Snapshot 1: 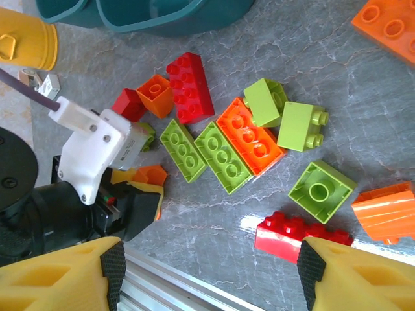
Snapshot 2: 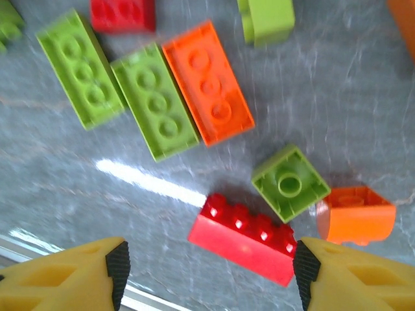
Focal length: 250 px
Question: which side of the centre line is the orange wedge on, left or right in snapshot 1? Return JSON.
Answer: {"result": "right"}

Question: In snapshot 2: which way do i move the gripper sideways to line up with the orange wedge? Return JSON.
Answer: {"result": "right"}

